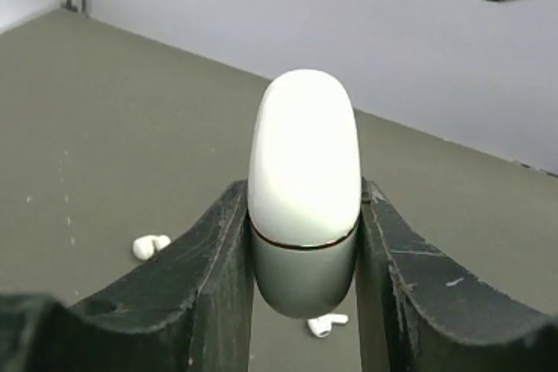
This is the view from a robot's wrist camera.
Measured along its longest side, the white oval charging case at x=304, y=165 is about 0.05 m.
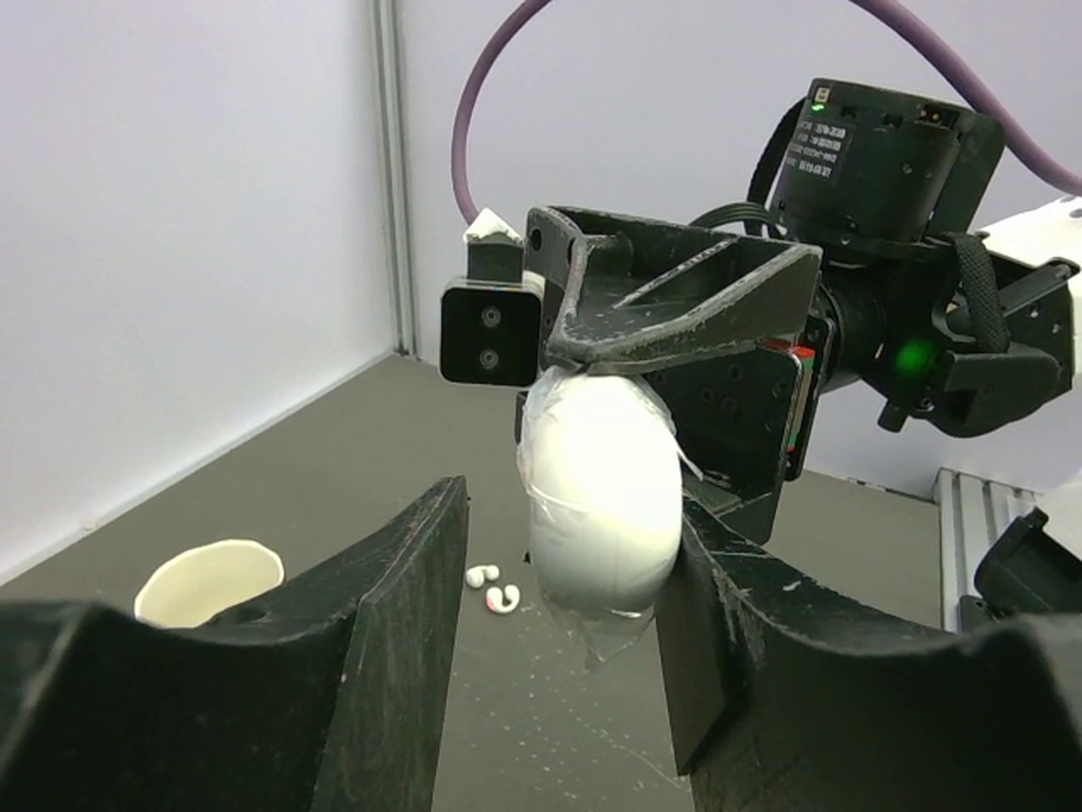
Measured along its longest side, the case at x=602, y=491 is about 0.05 m.
